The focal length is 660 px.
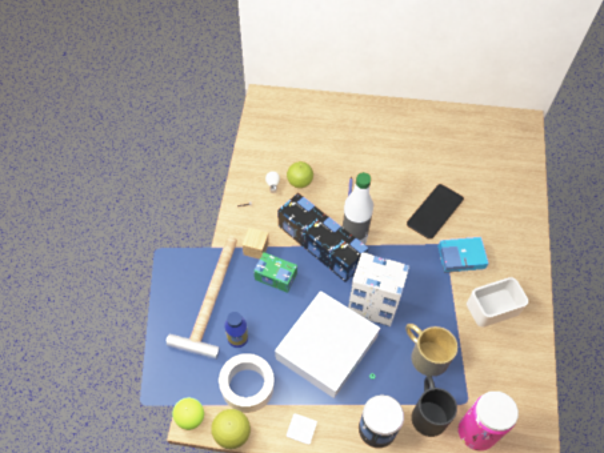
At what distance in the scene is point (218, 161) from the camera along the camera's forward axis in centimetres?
283.0

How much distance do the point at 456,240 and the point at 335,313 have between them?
0.336 meters

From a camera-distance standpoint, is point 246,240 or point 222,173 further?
point 222,173

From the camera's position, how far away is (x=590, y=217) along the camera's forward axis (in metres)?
2.704

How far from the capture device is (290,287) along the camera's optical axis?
1.451 m

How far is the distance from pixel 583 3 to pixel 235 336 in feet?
3.306

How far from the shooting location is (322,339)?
4.408 ft

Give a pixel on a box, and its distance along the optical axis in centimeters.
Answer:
[327,344], 133.8 centimeters

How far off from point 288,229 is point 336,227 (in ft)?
0.384

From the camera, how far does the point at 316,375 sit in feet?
4.274

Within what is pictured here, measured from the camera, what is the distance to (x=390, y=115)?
1.727 meters

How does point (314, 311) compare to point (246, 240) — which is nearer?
point (314, 311)

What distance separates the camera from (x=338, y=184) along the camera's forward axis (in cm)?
161.0

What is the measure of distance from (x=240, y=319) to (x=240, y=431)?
218mm

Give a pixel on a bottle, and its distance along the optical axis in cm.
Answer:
(236, 329), 131.4 cm

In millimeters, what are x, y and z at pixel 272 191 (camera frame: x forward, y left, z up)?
(1574, 71, 83)

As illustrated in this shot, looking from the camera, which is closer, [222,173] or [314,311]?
[314,311]

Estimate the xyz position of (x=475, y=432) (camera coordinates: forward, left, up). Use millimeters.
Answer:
(1208, -314, -375)

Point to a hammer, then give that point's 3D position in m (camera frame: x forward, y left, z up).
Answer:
(206, 309), at (1.400, 0.206, -0.179)

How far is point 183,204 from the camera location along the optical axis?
2712 mm
